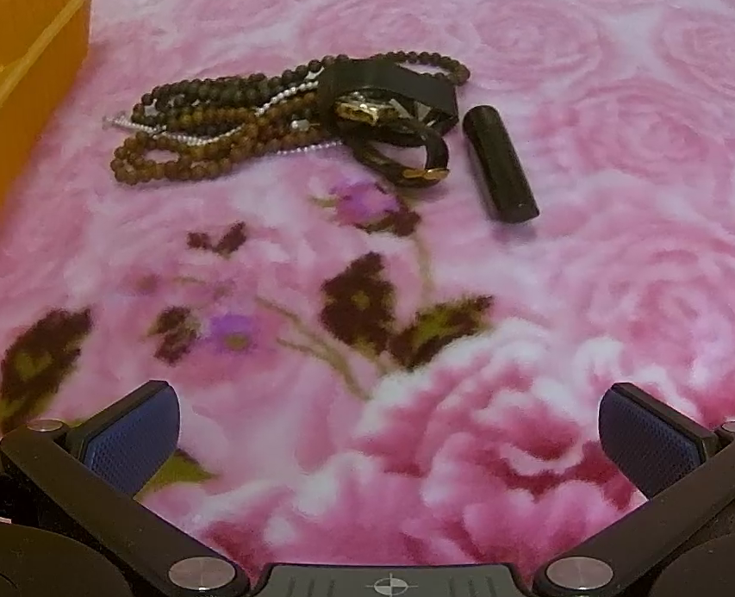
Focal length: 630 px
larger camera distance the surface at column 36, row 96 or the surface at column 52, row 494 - the surface at column 36, row 96
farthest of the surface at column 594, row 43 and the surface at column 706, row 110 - the surface at column 594, row 43
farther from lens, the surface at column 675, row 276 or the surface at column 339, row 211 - the surface at column 339, row 211
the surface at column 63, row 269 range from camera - 29.3 cm
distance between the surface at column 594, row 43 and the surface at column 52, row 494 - 40.9 cm
